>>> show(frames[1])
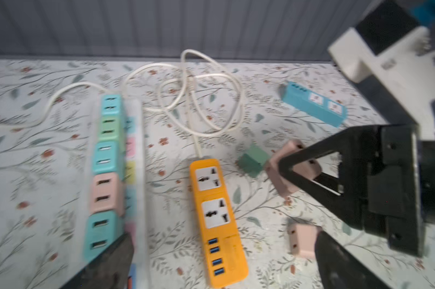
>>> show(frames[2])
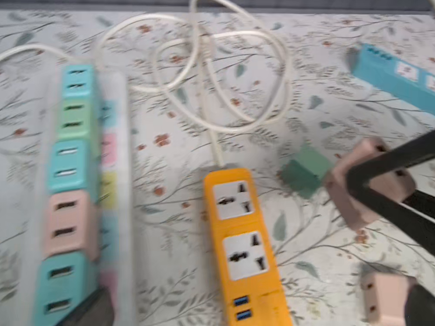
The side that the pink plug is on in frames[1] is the right.
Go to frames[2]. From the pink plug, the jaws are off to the left as seen in the photo.
